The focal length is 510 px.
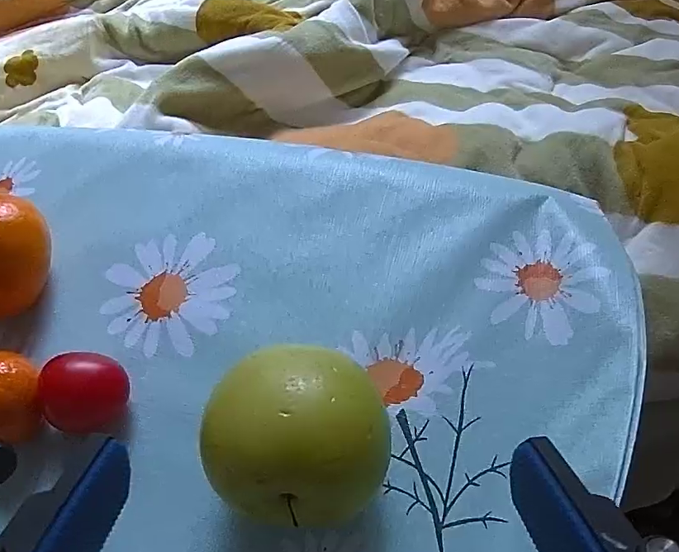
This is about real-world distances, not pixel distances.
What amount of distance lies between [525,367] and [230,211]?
14.1 centimetres

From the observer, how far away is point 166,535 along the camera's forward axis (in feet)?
0.48

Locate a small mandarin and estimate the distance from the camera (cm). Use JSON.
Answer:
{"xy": [1, 396], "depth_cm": 14.8}

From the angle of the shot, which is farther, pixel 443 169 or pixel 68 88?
pixel 68 88

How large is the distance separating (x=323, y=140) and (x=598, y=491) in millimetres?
395

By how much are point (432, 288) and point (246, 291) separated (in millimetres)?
73

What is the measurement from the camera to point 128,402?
0.17 metres

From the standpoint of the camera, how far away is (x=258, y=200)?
0.741 ft

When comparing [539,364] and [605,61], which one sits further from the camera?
[605,61]

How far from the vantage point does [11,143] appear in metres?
0.27

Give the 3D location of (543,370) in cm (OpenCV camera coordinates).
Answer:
(7.4, 3.3, 17.1)

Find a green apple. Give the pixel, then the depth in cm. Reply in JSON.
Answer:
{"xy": [294, 434], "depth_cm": 11.8}

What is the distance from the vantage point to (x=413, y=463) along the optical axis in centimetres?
15.8

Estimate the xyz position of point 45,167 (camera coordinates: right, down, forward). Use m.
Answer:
(-0.170, -0.066, 0.255)

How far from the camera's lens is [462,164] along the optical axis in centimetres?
41.3

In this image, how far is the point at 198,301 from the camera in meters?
0.20

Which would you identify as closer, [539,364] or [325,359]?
[325,359]

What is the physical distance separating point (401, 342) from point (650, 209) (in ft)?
1.02

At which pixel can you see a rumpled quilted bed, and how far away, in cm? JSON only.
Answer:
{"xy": [357, 21], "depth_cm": 54.8}

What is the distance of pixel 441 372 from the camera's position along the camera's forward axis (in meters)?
0.18
